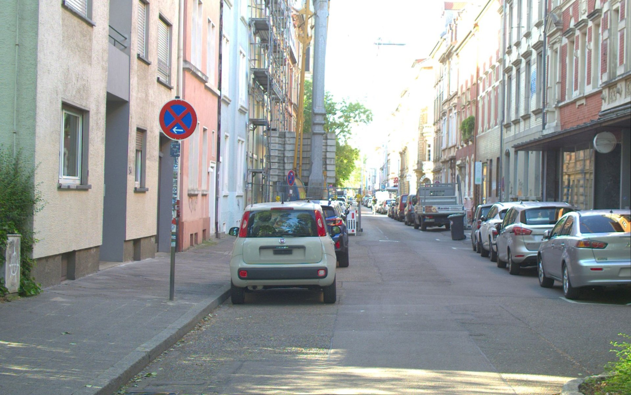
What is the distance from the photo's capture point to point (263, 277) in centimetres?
1672

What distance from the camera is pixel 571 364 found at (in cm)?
1110

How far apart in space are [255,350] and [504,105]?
50.5 meters

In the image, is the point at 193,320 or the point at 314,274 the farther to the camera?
the point at 314,274

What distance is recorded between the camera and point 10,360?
983 cm

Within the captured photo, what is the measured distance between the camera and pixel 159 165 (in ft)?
82.6

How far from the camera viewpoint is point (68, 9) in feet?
55.2

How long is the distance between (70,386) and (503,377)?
3.87m

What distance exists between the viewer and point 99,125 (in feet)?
63.0

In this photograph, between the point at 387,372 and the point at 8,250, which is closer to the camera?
the point at 387,372

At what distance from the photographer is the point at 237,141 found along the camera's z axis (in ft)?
135

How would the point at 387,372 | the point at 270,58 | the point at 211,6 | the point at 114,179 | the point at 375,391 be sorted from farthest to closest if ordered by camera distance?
the point at 270,58 > the point at 211,6 > the point at 114,179 > the point at 387,372 > the point at 375,391

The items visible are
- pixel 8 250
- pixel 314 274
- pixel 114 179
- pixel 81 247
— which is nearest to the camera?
pixel 8 250

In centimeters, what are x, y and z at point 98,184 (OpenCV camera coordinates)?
(-365, -14, 1912)

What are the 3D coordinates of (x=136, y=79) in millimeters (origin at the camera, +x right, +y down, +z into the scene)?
(-3520, -2244, 22368)

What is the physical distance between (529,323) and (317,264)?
3456 millimetres

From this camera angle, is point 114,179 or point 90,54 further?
point 114,179

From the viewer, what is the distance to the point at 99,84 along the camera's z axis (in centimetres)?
1904

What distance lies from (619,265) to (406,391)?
9.58 meters

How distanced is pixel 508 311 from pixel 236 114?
2519 cm

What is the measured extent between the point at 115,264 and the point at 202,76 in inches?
398

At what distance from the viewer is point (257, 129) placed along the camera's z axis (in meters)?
45.6

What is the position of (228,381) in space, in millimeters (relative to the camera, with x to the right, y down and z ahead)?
(-745, 1640, 9876)
